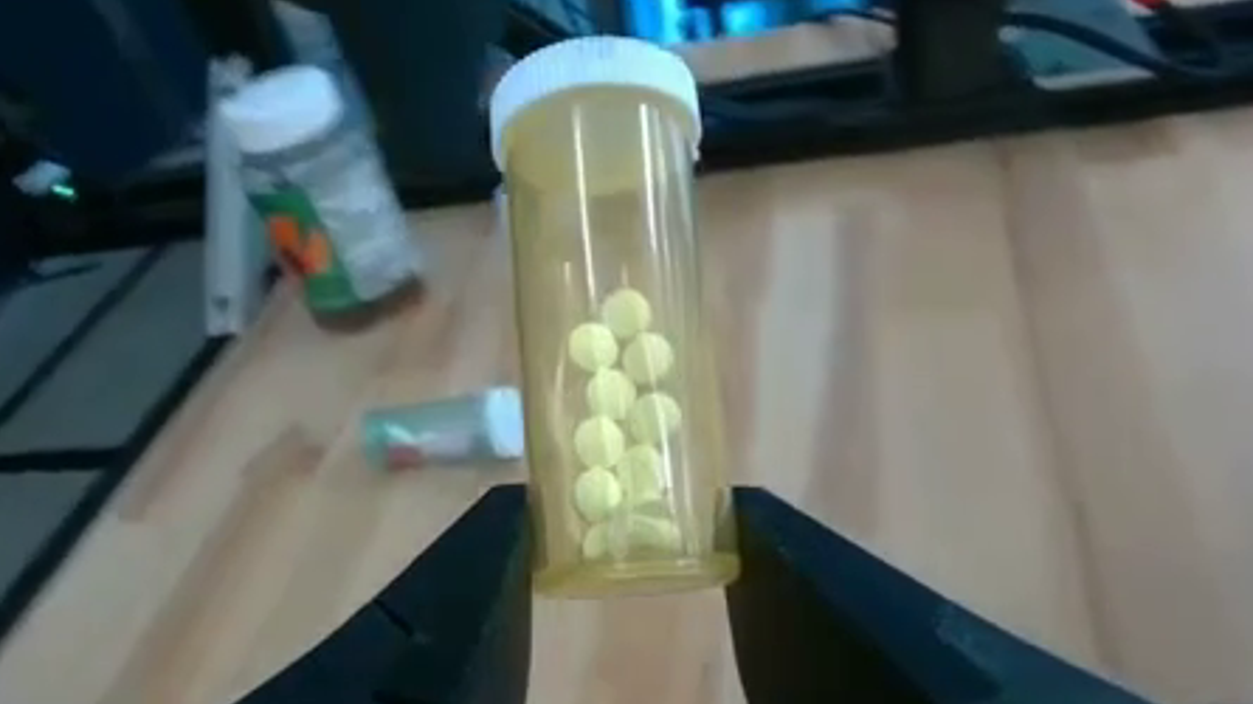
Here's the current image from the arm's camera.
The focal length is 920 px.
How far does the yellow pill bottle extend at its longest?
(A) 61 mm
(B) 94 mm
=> (A) 61 mm
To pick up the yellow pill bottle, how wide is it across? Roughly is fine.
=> 21 mm
